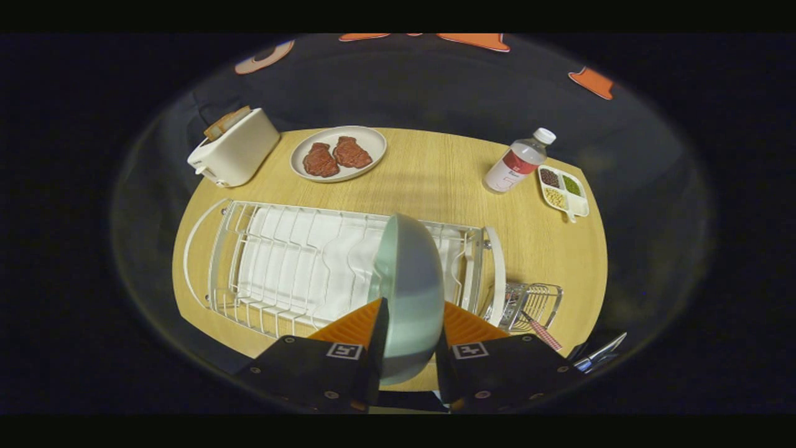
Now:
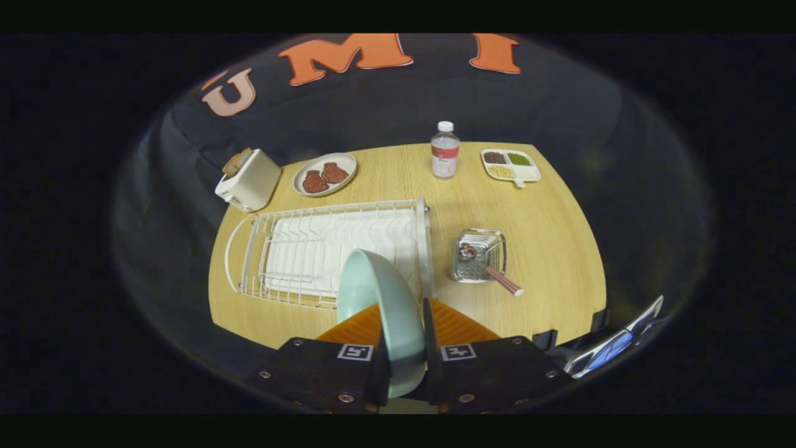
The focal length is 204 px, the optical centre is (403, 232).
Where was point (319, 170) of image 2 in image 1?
[331, 145]
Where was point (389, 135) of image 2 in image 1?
[431, 116]
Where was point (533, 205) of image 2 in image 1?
[575, 244]
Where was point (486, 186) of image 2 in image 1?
[537, 212]
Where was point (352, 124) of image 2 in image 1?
[388, 91]
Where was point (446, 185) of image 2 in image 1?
[497, 201]
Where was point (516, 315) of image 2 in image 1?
hidden
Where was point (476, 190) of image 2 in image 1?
[527, 216]
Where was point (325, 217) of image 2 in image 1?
[330, 217]
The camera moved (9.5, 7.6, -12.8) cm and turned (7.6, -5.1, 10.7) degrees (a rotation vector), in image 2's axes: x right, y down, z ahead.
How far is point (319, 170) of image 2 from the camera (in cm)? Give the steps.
Match in image 1: (331, 145)
Lens distortion: too large to triangulate
Estimated depth ≈ 54.0 cm
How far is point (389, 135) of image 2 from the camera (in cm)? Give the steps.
Match in image 1: (431, 116)
Lens distortion: too large to triangulate
Estimated depth ≈ 57.5 cm
